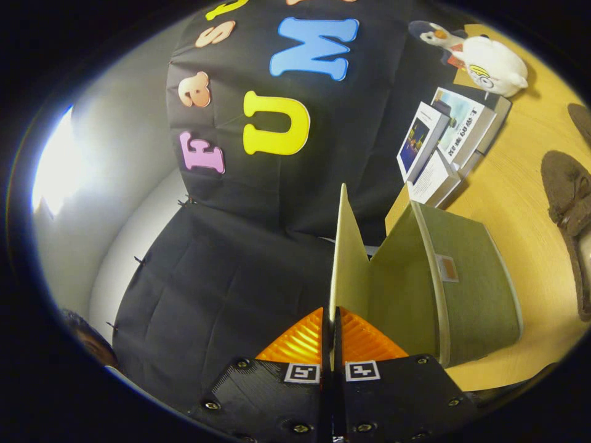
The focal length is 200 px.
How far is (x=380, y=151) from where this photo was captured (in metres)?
0.711

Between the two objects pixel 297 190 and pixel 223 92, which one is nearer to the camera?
pixel 223 92

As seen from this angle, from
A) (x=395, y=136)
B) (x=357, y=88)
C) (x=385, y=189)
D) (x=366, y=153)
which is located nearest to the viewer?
(x=357, y=88)

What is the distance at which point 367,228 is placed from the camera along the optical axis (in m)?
1.048

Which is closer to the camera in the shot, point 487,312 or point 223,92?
point 487,312

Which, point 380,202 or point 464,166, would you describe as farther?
point 380,202

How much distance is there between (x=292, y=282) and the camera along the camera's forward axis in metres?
0.961

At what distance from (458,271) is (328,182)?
79.1 cm

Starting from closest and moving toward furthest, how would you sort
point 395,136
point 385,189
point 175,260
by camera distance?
point 395,136
point 385,189
point 175,260

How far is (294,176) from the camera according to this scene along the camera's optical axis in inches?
37.57

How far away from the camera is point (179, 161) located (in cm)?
113.0

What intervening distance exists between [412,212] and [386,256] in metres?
0.142

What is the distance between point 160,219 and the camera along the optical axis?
1.765 metres

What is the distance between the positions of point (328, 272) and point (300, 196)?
1.552 ft

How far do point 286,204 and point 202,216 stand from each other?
602 millimetres

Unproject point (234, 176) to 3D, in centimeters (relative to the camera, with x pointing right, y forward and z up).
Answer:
(-34.9, 107.5, 28.8)

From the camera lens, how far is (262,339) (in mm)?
732

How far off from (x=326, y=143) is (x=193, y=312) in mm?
1062

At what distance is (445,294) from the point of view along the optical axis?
0.491 ft

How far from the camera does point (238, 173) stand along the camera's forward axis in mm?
1049

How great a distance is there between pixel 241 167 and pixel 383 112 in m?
0.742

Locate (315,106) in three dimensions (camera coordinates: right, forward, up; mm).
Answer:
(54, 658, 506)

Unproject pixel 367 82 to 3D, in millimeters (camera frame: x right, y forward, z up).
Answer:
(219, 513, 567)
